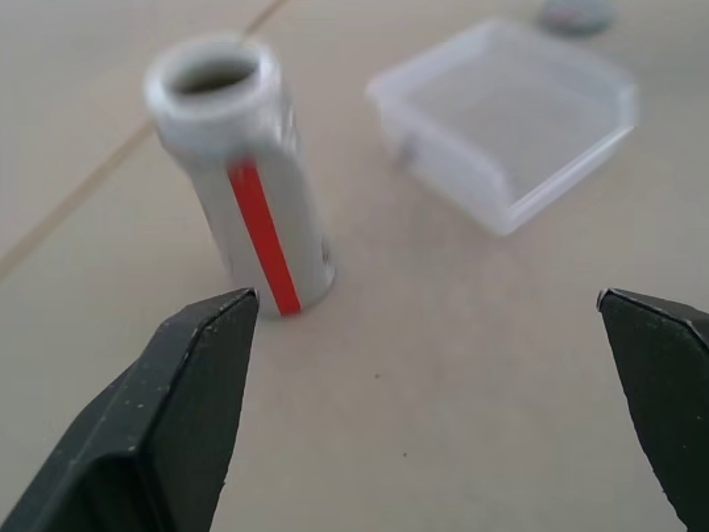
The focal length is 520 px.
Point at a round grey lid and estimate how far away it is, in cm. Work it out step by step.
Pixel: (576, 12)
Opposite edges: (540, 8), (613, 20)
Span in pixels = sqrt((613 - 540)^2 + (20 - 8)^2) = 74 px
True span ≈ 4.9 cm
Depth = focal length * true span / span in pixels = 520 * 4.9 / 74 = 34.4 cm
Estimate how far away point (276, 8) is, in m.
0.391
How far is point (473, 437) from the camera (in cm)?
18.3
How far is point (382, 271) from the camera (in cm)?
23.3
